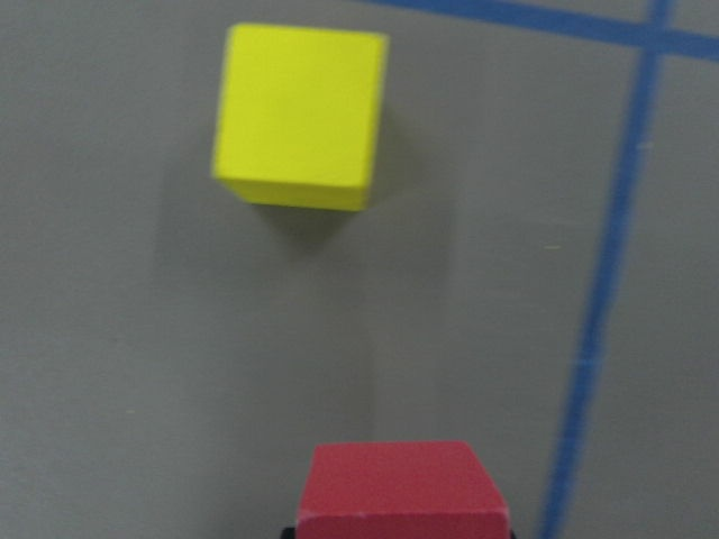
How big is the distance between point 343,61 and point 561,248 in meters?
0.122

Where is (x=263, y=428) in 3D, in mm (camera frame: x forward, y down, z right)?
(228, 69, -42)

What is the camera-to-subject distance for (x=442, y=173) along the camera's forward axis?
22.5cm

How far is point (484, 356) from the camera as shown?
227mm

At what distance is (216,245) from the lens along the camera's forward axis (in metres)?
0.227

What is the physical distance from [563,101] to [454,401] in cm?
13.8

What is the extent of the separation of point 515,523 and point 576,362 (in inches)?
2.99

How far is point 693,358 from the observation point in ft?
0.743

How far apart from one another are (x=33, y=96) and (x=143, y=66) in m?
0.050

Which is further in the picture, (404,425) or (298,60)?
(404,425)

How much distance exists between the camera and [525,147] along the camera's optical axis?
0.225 m

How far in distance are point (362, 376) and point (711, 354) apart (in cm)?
15.3

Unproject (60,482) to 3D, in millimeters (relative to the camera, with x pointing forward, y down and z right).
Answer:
(231, 94, -133)

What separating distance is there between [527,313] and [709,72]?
13.0 cm

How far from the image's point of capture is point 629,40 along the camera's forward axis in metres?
0.223

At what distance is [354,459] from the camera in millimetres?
156

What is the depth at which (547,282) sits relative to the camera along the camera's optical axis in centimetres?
22.6

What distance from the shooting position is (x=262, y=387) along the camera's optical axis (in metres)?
0.228

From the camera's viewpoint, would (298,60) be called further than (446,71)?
No

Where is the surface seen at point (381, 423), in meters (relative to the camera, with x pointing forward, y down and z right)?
(0.228, 0.067, 0.010)
